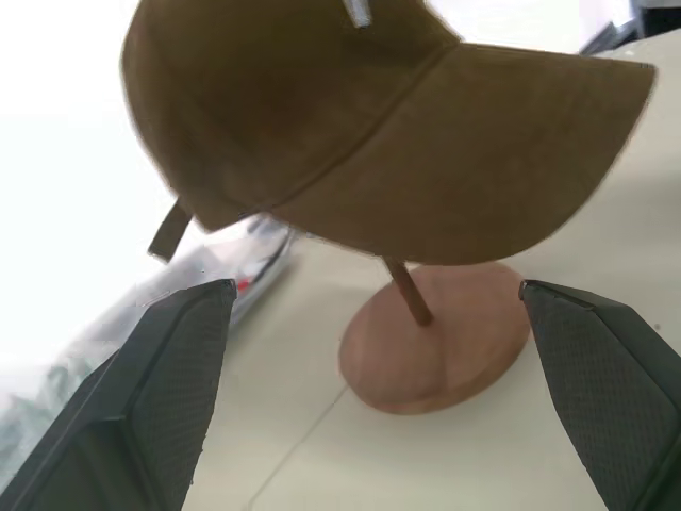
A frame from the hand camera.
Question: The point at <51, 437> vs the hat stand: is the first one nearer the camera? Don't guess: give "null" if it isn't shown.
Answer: Yes

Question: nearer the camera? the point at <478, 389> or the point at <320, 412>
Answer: point at <478, 389>

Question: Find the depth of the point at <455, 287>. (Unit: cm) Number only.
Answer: 31.7

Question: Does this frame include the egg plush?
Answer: No

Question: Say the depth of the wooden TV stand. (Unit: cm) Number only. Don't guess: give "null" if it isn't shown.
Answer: null

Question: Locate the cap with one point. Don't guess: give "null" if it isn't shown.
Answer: <351, 127>

